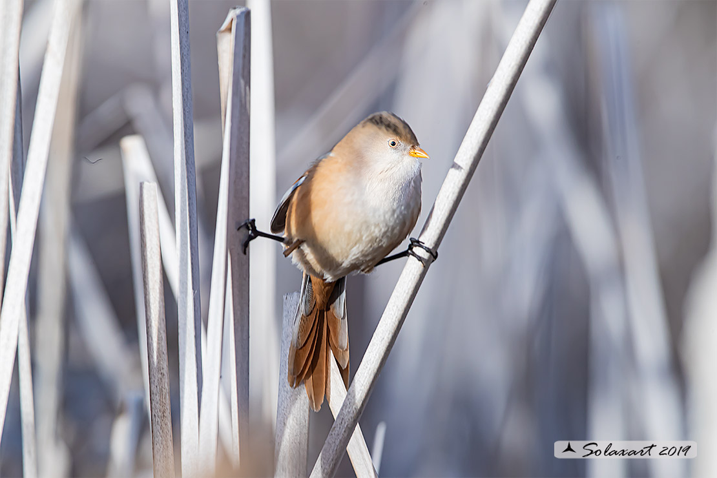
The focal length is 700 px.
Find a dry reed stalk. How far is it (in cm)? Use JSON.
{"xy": [238, 205], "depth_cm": 26.9}
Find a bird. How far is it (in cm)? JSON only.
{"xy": [345, 236], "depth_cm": 29.2}
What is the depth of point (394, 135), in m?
0.29
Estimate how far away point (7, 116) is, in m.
0.27
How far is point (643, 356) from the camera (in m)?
0.41
